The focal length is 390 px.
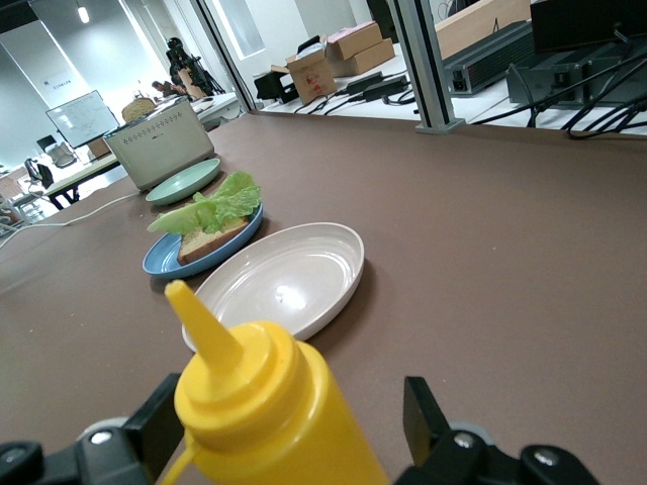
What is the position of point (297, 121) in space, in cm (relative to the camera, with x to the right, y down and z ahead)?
(-8.2, -35.4, 112.8)

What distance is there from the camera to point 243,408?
4.17 inches

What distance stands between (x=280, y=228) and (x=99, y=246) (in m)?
0.520

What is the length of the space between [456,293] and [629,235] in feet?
0.446

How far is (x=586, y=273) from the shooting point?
282 millimetres

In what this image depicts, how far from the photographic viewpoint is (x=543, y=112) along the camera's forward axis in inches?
21.77

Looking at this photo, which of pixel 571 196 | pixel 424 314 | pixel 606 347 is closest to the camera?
pixel 606 347

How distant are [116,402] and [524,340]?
1.180ft

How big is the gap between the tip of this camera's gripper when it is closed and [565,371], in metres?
0.166

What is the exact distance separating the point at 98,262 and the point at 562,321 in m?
0.779

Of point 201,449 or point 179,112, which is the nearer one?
point 201,449

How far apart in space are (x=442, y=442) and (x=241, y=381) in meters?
0.057

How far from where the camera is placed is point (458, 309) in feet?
0.989

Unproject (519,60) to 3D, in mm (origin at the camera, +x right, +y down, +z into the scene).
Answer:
(369, -353, 743)

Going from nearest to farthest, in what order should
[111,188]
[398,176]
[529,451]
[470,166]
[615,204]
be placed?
[529,451], [615,204], [470,166], [398,176], [111,188]

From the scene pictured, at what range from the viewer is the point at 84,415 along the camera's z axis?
37.2 cm

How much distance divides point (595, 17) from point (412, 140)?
0.280 metres

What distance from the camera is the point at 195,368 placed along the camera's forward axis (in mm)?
113

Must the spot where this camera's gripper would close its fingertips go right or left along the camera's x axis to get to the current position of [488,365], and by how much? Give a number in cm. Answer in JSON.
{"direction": "right", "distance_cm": 11.6}

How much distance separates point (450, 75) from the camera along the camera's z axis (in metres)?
0.747

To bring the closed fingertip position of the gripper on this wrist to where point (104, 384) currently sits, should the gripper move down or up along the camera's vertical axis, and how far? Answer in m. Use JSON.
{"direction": "down", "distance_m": 0.086}

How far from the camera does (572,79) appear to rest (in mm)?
506

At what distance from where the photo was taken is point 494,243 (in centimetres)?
35.0

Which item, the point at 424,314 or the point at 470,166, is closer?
the point at 424,314

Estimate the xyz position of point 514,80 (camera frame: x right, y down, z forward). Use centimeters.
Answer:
(28.0, -24.5, 57.8)

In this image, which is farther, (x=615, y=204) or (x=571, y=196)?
(x=571, y=196)

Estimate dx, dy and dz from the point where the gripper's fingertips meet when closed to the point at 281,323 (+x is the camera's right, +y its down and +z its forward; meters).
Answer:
(-0.031, 0.014, 0.198)
